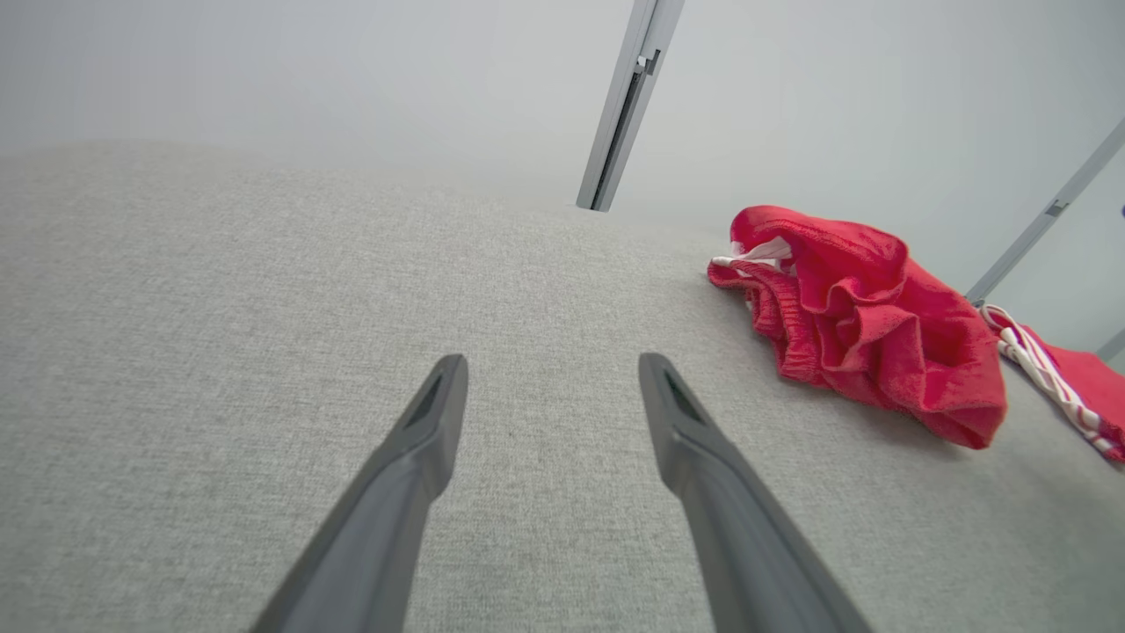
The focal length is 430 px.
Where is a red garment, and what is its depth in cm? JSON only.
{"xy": [881, 337], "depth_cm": 22.7}
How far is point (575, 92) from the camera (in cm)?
67.2
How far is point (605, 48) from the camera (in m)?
0.639
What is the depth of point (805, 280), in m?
0.257
